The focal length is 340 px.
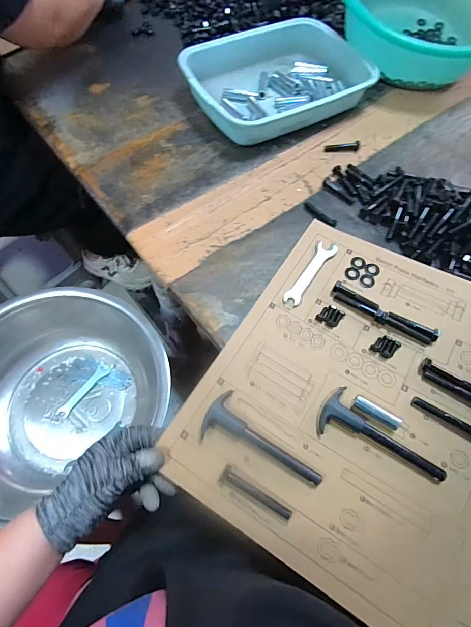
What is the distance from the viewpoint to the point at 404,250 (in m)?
0.510

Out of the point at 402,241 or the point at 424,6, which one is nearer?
the point at 402,241

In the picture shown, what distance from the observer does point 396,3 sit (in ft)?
2.694

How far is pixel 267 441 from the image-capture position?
1.178 ft

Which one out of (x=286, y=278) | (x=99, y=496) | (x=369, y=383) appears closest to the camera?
(x=99, y=496)

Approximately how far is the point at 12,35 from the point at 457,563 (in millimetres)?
943

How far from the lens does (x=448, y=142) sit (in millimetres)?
627

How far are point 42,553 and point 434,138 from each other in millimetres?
820

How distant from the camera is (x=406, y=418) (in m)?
0.374

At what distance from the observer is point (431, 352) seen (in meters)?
0.407

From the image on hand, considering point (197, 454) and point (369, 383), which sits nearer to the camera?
point (197, 454)

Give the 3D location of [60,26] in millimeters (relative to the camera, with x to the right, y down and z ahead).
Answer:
(-312, -510, 611)

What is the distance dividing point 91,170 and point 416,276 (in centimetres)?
52.4

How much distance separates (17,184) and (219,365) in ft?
2.065

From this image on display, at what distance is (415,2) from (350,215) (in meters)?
0.673

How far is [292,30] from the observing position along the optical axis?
67.4 centimetres

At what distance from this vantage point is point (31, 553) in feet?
0.930

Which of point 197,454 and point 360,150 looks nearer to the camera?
point 197,454

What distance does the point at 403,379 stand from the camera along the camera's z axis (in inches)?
15.49

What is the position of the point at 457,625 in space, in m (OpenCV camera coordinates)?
(0.192, 0.270, 0.297)

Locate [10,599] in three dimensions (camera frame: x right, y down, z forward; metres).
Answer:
(-0.177, 0.226, 0.271)

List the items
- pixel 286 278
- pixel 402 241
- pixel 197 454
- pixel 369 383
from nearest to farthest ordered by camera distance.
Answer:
pixel 197 454
pixel 369 383
pixel 286 278
pixel 402 241

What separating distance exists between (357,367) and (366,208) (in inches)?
10.65
